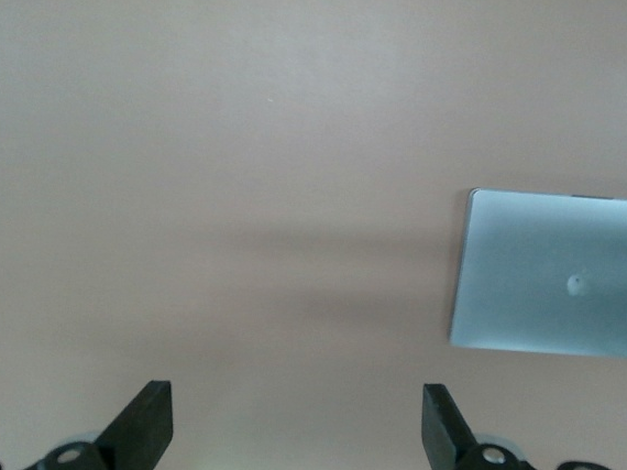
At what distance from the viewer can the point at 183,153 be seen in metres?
0.519

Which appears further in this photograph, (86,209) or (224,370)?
(224,370)

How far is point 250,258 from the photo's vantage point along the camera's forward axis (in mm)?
547

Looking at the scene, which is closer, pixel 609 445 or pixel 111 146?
pixel 111 146

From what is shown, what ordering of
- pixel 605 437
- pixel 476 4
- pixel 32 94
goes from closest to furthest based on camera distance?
pixel 476 4
pixel 32 94
pixel 605 437

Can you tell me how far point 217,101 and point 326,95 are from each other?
129mm

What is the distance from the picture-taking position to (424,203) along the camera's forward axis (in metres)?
0.525

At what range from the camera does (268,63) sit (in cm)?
49.2

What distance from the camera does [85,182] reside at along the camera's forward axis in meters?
0.530

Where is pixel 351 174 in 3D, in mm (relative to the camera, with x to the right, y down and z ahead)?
(46, -74, 519)

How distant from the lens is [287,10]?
478mm

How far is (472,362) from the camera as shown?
1.871ft

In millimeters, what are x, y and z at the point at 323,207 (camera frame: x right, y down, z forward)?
(13, -34, 529)

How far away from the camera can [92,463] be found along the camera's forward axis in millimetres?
102

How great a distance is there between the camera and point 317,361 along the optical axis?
1.893 feet

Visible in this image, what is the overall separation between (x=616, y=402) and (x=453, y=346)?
248 mm

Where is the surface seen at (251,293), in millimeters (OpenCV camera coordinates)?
(-80, 76, 558)

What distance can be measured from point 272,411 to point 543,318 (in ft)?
1.270

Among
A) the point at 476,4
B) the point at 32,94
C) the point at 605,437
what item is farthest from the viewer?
the point at 605,437

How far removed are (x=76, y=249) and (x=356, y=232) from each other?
359 millimetres

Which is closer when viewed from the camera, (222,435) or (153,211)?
(153,211)

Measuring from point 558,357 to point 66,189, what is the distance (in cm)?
67.6

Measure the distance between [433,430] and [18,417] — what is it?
686 millimetres
